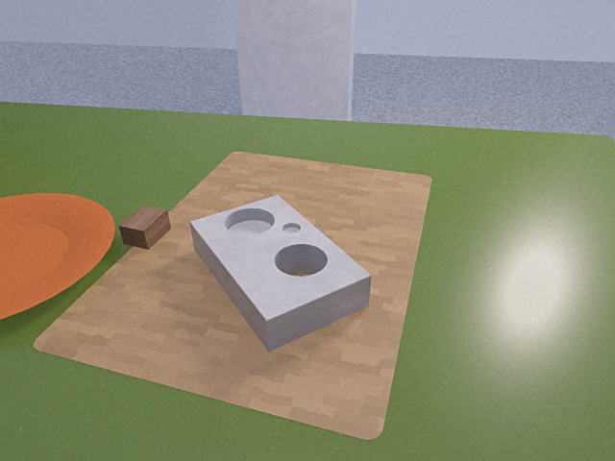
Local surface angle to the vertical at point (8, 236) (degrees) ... 90 degrees
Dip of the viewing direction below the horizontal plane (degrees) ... 34 degrees
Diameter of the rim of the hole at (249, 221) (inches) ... 2in
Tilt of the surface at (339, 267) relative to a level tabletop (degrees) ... 0 degrees
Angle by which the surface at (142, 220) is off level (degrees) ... 0 degrees
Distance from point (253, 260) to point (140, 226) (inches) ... 5in
